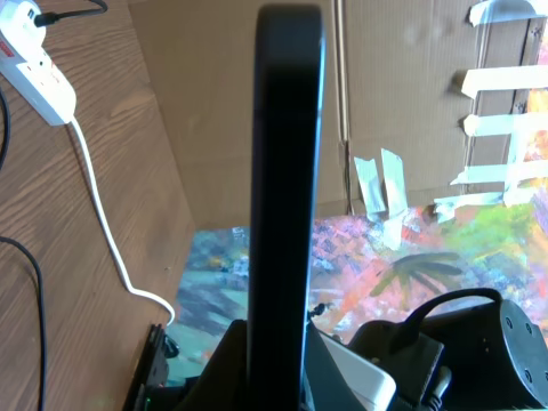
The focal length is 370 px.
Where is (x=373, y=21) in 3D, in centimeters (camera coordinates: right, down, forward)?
(21.0, -38.9, 78.9)

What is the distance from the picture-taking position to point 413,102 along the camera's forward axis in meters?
0.88

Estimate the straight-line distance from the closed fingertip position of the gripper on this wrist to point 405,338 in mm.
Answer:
175

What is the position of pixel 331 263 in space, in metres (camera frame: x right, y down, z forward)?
(0.172, 0.174, 1.129)

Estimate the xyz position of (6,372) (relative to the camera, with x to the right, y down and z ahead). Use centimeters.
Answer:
(-26.3, 16.5, 34.9)

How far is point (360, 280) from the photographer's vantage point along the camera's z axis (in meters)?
1.16

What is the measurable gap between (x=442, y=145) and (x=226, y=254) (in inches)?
26.18

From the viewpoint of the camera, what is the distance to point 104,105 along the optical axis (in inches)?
24.08

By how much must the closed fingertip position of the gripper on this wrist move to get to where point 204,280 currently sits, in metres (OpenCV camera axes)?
(-0.216, 0.205, 1.081)

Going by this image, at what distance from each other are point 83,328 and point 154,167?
16.06 inches

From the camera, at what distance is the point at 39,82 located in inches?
16.29

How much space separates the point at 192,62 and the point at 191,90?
64 mm

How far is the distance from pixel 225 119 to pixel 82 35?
14.89 inches

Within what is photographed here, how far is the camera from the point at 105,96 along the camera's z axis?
62.0 cm

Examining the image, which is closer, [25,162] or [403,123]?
[25,162]

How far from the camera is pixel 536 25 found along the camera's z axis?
799mm

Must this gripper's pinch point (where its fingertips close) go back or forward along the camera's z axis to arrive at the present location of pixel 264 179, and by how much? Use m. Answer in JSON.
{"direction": "back", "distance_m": 0.040}

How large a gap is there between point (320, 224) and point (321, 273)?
0.18 m

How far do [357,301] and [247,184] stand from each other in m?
0.55

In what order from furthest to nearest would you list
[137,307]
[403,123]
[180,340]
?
[180,340] > [403,123] > [137,307]

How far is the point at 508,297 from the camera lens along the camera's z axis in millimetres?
1192

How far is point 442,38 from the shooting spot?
80.7cm

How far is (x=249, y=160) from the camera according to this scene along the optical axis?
95.2cm

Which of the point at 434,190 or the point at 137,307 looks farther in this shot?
the point at 434,190

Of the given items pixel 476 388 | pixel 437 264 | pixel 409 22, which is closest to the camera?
pixel 476 388

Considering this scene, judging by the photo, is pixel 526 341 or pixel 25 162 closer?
pixel 526 341

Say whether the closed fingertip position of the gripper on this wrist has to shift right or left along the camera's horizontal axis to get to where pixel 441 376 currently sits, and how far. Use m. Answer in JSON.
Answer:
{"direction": "right", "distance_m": 0.098}
